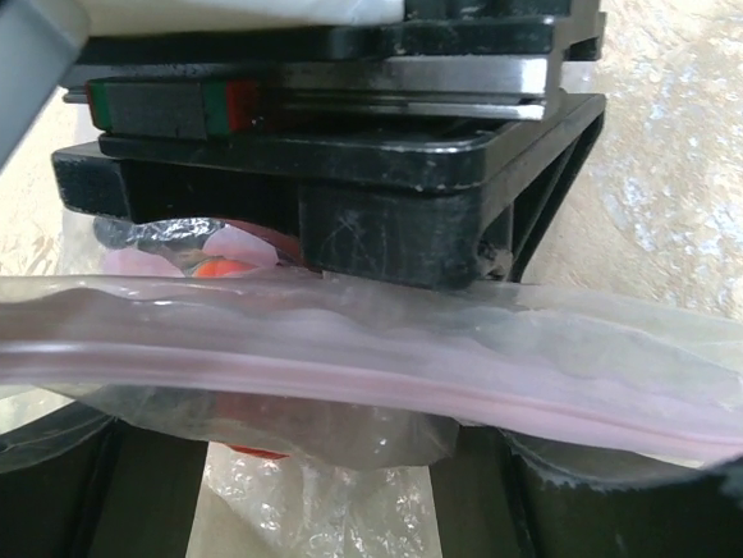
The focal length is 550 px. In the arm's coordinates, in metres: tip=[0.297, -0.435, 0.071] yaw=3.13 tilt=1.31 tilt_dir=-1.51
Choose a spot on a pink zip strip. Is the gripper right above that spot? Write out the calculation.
Pink zip strip: pixel (372, 380)
Where the gripper would land: (318, 344)
Error right in the image ≈ 0.023 m
Error up in the image ≈ -0.023 m
Image right, in the arm's axes = (cos(yaw), sin(yaw)) = (cos(3.13), sin(3.13)) = (-1.000, 0.012)
Image up, in the arm's axes = (-sin(yaw), cos(yaw)) = (-0.012, -1.000)
Move = error right * image right + error up * image up = 0.023 * (-1.000, 0.012) + (-0.023) * (-0.012, -1.000) = (-0.023, 0.023) m
New position = tip + move = (0.297, -0.435) + (-0.023, 0.023) = (0.274, -0.412) m
Length of the move = sqrt((-0.023)^2 + 0.023^2) = 0.033 m
Lined up (within 0.02 m)? 0.033 >= 0.02, so no
